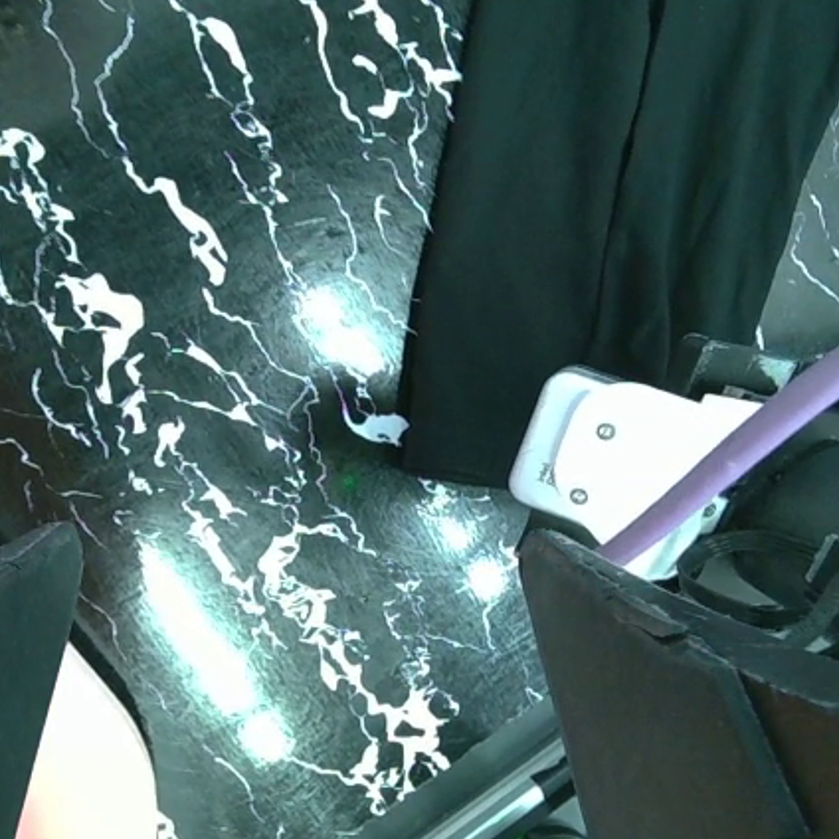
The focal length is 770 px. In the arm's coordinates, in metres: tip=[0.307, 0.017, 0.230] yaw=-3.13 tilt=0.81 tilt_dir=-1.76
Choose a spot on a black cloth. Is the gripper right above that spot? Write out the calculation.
Black cloth: at (640, 111)
Going straight down, the gripper lands at: (212, 460)
Gap right in the picture ≈ 0.208 m
Gap up in the picture ≈ 0.175 m
Picture right, in the arm's axes = (cos(yaw), sin(yaw)) = (cos(-3.13), sin(-3.13)) = (-1.000, -0.012)
Picture up, in the arm's axes = (-sin(yaw), cos(yaw)) = (0.012, -1.000)
Move = gap right × picture right + gap up × picture up = 0.208 × (-1.000, -0.012) + 0.175 × (0.012, -1.000) = (-0.206, -0.177) m
Goal = tip + move = (0.307, 0.017) + (-0.206, -0.177) = (0.101, -0.160) m
Length of the move = √((-0.206)² + (-0.177)²) = 0.272 m
Lined up (within 0.02 m)? 0.272 ≥ 0.02, so no
